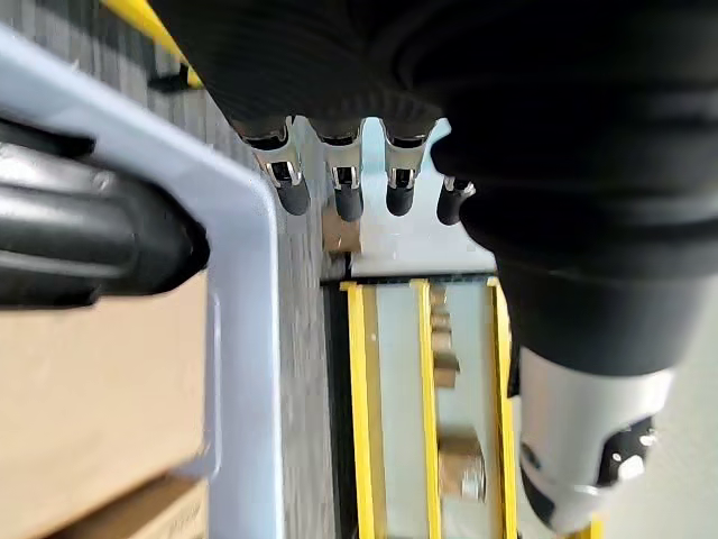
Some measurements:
**Distance between pixel x=393, y=164 and pixel x=312, y=108 please
Use mm. Digits only.**
82

**I want the one farther from the camera, pixel x=393, y=164 or pixel x=536, y=469.**
pixel x=393, y=164

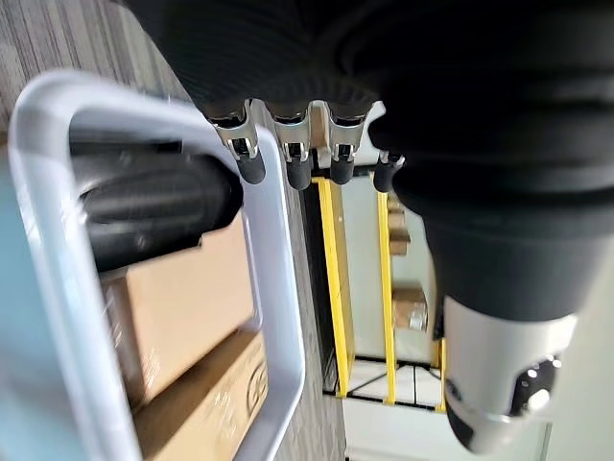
**Distance between pixel x=224, y=65 and pixel x=150, y=15 please
Use mm. Digits only.**
17

**I want the one farther from the camera, pixel x=357, y=125 or pixel x=175, y=27.**
pixel x=357, y=125

